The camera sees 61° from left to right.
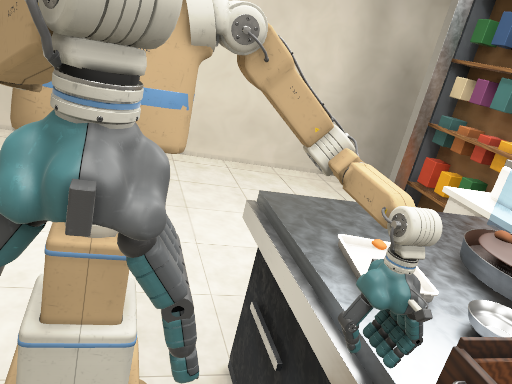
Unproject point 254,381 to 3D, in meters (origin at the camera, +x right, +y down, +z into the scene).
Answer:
(-0.006, 0.698, 1.609)

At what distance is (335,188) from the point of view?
498.8 cm

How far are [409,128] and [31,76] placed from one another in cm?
426.1

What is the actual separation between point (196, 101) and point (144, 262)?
453.0 centimetres

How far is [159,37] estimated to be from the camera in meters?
0.292

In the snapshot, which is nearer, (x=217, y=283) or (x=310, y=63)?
(x=217, y=283)

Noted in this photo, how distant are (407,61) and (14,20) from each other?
5.373 meters

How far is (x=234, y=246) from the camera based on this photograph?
10.137ft

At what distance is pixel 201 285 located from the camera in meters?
2.540

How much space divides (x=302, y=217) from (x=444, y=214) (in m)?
0.818

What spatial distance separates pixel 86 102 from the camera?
0.280m

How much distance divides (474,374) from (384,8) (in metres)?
4.809

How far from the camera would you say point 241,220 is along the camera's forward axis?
354.2cm

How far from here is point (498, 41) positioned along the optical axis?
143.93 inches

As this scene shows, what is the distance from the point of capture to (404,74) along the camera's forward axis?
5200mm

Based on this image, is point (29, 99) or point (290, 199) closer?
point (29, 99)

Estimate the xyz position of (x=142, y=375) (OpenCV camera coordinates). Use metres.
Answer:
(-0.473, 0.765, 1.820)

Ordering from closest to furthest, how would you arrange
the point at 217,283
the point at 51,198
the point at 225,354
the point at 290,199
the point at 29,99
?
the point at 51,198, the point at 29,99, the point at 290,199, the point at 225,354, the point at 217,283

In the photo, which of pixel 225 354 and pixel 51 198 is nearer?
pixel 51 198

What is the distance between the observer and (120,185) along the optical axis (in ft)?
0.924

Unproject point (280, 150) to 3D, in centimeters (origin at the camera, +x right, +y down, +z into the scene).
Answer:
(29.0, -49.0, 516.0)

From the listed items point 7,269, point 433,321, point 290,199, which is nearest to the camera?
point 433,321

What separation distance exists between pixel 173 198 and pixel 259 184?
44.45 inches
